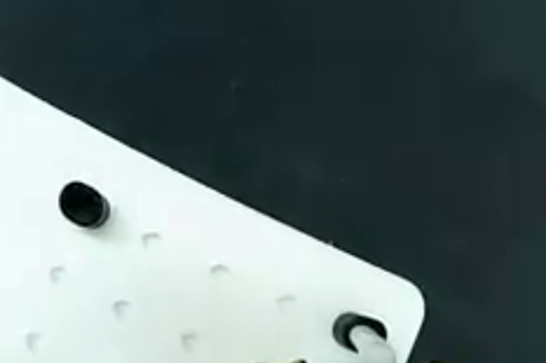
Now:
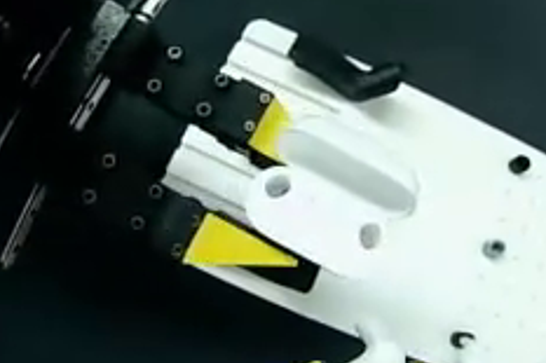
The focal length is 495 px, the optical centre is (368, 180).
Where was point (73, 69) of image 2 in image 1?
out of view
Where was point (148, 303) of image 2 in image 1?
out of view
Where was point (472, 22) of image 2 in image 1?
out of view
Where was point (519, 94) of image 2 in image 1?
[168, 23]
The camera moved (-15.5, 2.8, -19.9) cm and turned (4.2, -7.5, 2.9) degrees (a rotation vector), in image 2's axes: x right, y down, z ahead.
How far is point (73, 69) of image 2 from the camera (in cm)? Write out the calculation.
Same point in image 1: out of view, so can't triangulate
Depth: about 14.9 cm
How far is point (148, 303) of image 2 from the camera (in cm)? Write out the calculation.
Same point in image 1: out of view, so can't triangulate
Depth: about 26.0 cm
